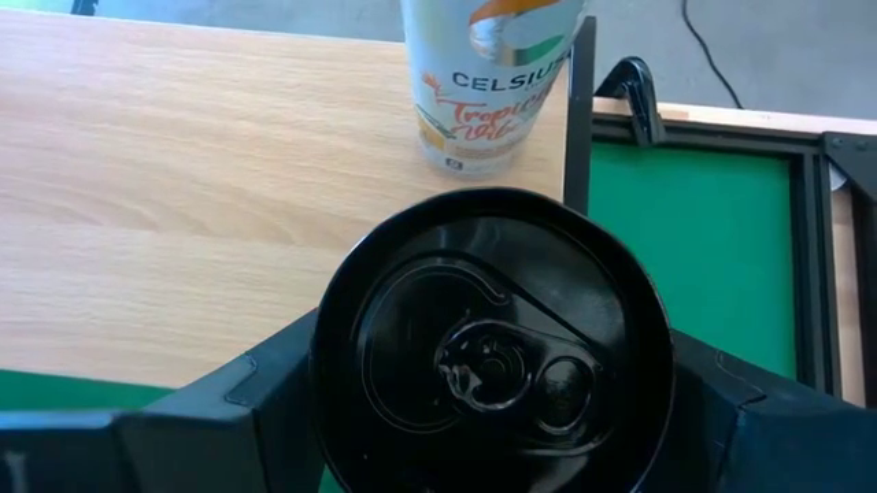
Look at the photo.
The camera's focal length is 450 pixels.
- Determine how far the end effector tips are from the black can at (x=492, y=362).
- 3 centimetres
